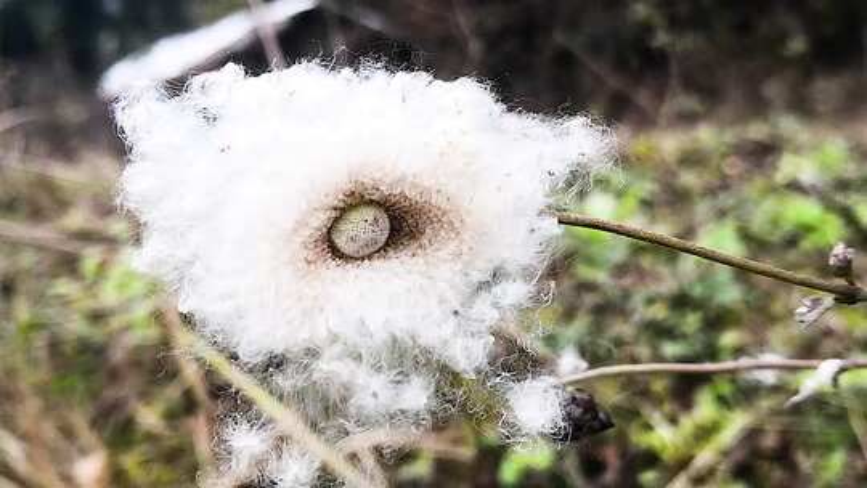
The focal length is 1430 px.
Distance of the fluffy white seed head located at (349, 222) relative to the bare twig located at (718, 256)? about 31mm
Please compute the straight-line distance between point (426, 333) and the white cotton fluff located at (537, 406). about 11mm
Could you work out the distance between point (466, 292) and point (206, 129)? about 26mm
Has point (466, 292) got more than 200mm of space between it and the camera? no
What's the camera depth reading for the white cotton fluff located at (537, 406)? about 119mm
